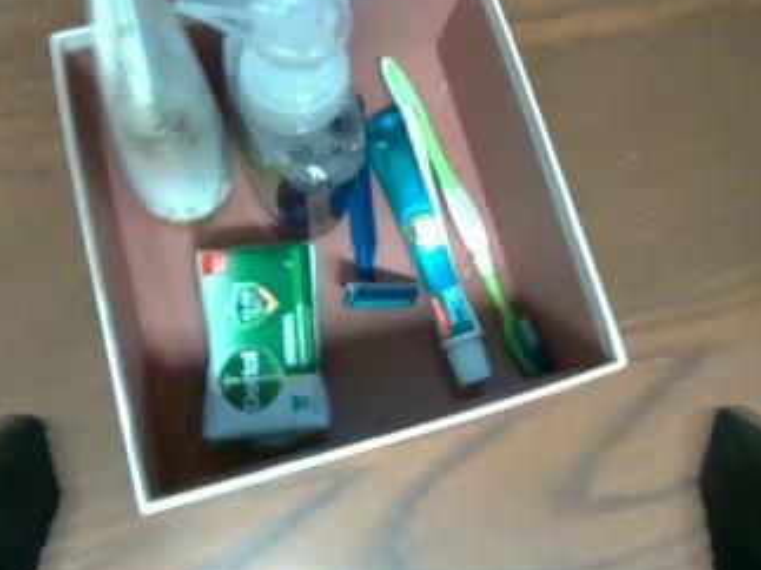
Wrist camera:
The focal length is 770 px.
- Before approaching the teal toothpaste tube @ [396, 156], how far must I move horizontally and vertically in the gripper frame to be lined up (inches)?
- Right by 0.7 in; down by 3.5 in.
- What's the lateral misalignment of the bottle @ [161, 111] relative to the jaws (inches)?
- Left by 2.3 in.
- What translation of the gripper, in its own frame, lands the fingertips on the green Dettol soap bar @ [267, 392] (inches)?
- Left by 1.6 in; down by 6.3 in; forward by 7.5 in.
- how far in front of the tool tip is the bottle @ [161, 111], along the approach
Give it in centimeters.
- 14.4 cm.
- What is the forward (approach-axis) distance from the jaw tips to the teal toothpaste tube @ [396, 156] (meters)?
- 0.285 m.
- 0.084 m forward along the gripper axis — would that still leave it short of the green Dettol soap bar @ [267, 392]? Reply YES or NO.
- YES.
